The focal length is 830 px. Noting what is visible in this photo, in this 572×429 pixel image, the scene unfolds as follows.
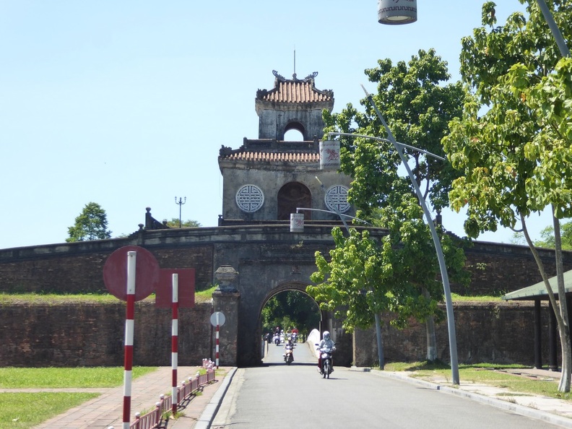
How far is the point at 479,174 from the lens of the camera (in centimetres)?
1622

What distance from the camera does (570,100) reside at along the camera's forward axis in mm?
10312

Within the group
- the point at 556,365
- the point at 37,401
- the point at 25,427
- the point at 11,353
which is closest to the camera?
the point at 25,427

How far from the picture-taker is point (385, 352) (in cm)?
3628

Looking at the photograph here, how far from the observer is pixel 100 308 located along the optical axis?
3603cm

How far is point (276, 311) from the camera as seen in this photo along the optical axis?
6838cm

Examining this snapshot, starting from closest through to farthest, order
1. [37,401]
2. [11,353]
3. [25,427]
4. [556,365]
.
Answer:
1. [25,427]
2. [37,401]
3. [556,365]
4. [11,353]

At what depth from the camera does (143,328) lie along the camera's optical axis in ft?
117

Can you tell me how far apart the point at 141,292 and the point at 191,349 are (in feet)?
87.4

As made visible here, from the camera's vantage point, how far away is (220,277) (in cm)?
3588

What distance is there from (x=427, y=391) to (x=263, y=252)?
19623 millimetres

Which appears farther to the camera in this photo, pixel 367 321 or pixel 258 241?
pixel 258 241

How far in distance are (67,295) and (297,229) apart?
11.2m

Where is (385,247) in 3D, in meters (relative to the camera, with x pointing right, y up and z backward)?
(3.69, -1.22, -30.89)

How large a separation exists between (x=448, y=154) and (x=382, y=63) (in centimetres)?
1687

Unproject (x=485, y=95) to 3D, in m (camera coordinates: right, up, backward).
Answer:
(4.30, 2.56, -17.94)

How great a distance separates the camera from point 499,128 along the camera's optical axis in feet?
49.6

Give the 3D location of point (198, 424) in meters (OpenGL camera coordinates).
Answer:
(-1.33, -3.17, -12.59)

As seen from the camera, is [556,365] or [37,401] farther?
[556,365]

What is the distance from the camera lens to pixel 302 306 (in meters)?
68.2

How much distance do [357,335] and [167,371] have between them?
990 centimetres

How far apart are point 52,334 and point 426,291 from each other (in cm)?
1602

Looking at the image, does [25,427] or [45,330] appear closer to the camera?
[25,427]
